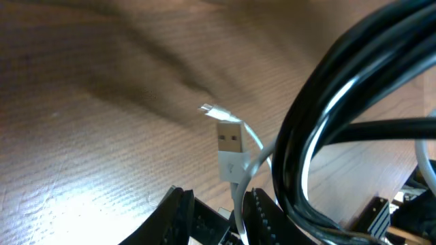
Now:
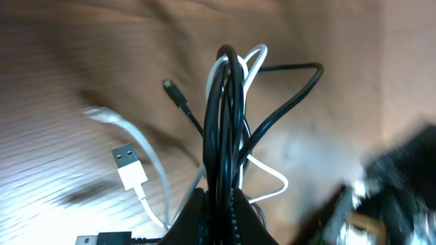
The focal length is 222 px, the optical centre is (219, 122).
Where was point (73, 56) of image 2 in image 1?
[23, 64]
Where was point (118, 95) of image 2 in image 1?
[85, 110]
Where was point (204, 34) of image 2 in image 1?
[197, 32]
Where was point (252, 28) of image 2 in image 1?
[259, 23]
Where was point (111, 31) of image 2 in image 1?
[73, 33]
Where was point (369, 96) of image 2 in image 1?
[408, 97]
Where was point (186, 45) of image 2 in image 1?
[173, 46]
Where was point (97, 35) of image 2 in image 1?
[55, 38]
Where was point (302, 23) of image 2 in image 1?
[323, 15]
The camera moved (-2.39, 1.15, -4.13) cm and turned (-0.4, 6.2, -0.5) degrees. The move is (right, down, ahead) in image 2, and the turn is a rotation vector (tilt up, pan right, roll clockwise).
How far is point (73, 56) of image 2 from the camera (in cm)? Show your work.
Same point in image 1: (23, 64)
Lens distortion: small
Corrected for the turn = (23, 64) rotated by (0.4, -6.2, 0.5) degrees = (-24, 54)
Shift in x = -24 - 73 = -97 px
Pixels from centre = -24 - 219 = -243 px
Depth = (focal length · move right - pixels from centre · move ahead) / shift = (222 · (-2.39) - (-243) · (-4.13)) / (-97) = (-530.58 - 1003.59) / (-97) = -1534.17 / (-97) = 15.8 cm
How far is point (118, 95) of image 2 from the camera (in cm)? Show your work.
Same point in image 1: (85, 110)
Lens distortion: small
Corrected for the turn = (85, 110) rotated by (0.4, -6.2, 0.5) degrees = (50, 106)
Shift in x = 50 - 118 = -68 px
Pixels from centre = 50 - 219 = -169 px
Depth = (focal length · move right - pixels from centre · move ahead) / shift = (222 · (-2.39) - (-169) · (-4.13)) / (-68) = (-530.58 - 697.97) / (-68) = -1228.55 / (-68) = 18.1 cm
